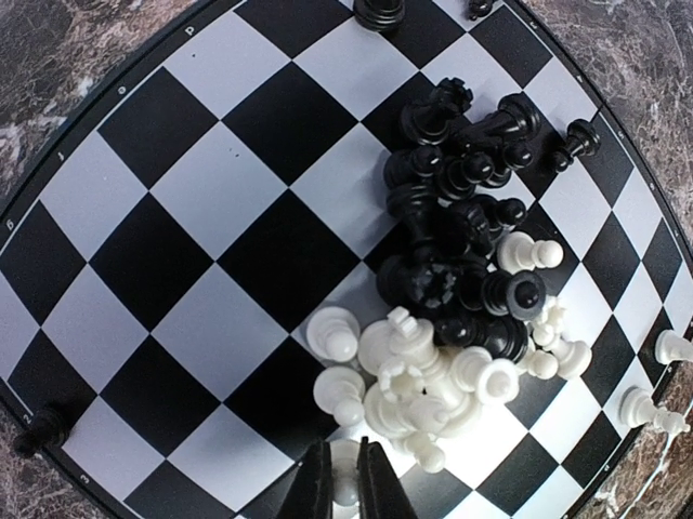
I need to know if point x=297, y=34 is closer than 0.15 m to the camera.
yep
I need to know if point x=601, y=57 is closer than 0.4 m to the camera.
yep
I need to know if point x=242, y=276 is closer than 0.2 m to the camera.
yep
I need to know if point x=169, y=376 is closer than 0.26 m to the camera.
yep
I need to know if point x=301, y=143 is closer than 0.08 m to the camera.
nope
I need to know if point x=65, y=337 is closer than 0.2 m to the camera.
yep
